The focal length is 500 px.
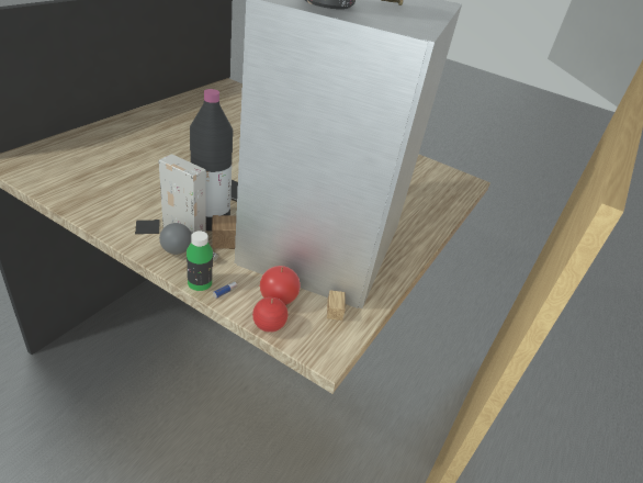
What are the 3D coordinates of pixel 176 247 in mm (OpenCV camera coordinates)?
(-298, 13, 1023)

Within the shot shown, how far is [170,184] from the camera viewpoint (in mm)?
1040

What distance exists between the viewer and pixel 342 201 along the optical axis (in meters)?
0.882

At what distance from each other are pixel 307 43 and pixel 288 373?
1243mm

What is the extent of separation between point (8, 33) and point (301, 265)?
2.901 ft

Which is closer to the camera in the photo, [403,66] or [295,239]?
[403,66]

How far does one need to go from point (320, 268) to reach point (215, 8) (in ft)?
3.776

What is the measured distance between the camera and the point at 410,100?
2.440 feet

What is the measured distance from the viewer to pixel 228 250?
1.095m

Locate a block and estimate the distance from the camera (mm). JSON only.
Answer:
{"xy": [224, 232], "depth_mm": 1068}

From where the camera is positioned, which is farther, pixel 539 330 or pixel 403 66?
pixel 403 66

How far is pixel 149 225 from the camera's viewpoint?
1122 millimetres

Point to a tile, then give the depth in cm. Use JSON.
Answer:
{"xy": [147, 226], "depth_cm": 111.7}

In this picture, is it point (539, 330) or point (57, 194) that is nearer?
point (539, 330)

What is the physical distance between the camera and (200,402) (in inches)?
62.81

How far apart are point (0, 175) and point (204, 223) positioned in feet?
1.751

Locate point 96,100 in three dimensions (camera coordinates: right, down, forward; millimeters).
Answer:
(-650, -406, 1443)

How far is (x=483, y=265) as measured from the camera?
94.17 inches

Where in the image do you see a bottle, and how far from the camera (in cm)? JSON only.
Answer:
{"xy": [213, 154], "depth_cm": 102.3}

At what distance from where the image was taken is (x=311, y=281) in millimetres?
1013
